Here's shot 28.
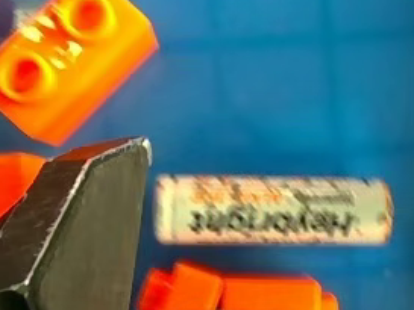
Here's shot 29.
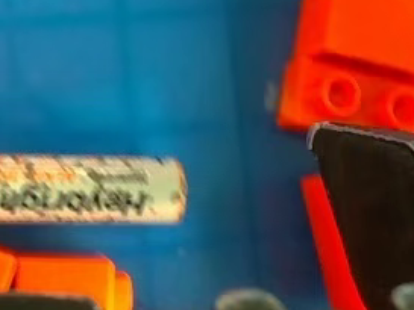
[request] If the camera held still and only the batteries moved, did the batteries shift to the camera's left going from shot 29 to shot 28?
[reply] No
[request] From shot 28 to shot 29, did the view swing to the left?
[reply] No
